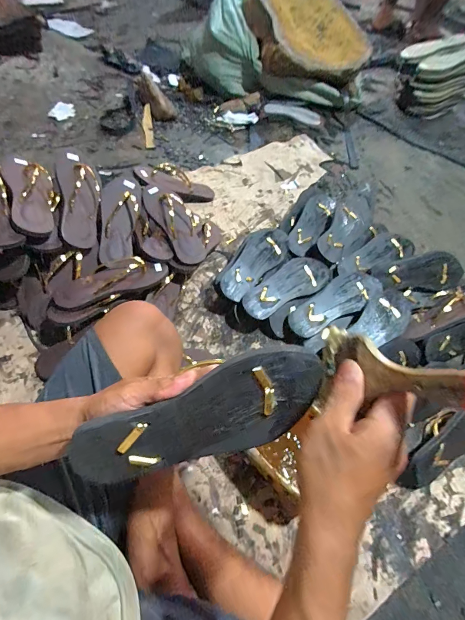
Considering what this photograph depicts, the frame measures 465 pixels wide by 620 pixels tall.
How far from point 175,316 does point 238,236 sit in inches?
12.00

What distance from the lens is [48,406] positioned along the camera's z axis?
333mm

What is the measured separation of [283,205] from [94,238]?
0.55 meters

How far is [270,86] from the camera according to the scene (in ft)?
3.96

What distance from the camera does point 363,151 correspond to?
1183 millimetres

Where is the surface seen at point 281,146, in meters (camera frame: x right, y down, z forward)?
(0.171, -0.567, 1.138)

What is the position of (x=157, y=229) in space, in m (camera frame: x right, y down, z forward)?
(-0.176, -0.189, 0.771)

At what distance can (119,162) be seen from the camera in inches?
40.73

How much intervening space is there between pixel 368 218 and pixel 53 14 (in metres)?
2.08

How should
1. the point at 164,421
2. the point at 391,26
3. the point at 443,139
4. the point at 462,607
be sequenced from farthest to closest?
1. the point at 391,26
2. the point at 443,139
3. the point at 462,607
4. the point at 164,421

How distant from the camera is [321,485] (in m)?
0.24

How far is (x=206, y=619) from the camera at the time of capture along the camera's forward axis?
36.3 cm

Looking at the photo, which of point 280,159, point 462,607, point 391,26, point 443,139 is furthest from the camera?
point 391,26

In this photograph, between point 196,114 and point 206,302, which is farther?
point 196,114

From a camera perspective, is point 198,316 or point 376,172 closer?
point 198,316

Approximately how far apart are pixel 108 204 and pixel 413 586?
2.997 ft

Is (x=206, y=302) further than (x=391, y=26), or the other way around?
(x=391, y=26)

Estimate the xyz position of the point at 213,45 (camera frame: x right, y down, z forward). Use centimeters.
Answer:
(-7.5, -102.9, 128.0)

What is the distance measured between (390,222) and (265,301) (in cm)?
54.4

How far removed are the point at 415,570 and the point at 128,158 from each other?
1217mm

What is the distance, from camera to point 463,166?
116.2cm

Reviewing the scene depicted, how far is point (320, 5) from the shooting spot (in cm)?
123.1

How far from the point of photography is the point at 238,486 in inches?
22.75
